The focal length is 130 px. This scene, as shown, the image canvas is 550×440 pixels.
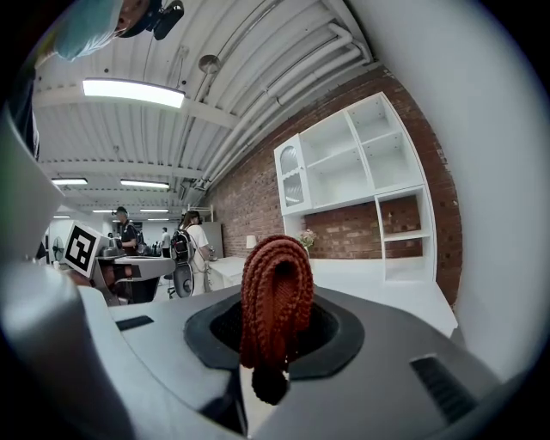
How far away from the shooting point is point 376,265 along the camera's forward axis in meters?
0.781

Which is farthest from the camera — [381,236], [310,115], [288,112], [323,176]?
[288,112]

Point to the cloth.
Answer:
(276, 305)

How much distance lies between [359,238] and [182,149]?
3.244m

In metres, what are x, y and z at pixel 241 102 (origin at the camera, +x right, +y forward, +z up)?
(-0.482, 1.435, 1.636)

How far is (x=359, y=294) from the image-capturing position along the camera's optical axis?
56.5 cm

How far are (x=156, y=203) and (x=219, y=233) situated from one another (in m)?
3.324

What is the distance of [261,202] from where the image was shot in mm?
1848

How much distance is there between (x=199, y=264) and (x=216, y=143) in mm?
2163

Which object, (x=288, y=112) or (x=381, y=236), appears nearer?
(x=381, y=236)

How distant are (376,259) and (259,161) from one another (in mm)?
1898

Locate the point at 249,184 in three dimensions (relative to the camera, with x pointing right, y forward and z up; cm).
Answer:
(-43.8, 207.6, 57.0)

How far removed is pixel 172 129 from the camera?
155.8 cm

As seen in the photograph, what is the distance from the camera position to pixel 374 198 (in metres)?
0.693

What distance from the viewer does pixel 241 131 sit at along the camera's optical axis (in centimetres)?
168.2

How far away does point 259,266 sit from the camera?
67 mm

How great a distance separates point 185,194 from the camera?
3669 millimetres

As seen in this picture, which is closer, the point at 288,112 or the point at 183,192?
the point at 288,112
